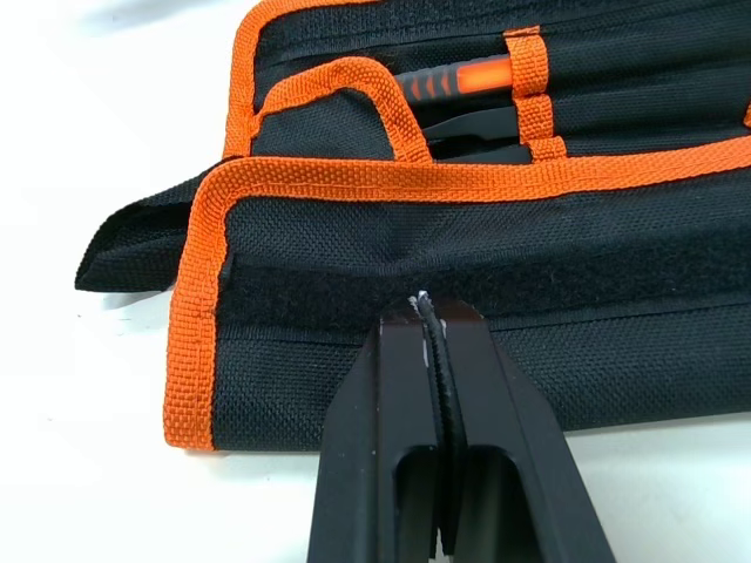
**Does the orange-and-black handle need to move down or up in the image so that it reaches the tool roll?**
down

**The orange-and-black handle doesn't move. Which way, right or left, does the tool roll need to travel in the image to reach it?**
left

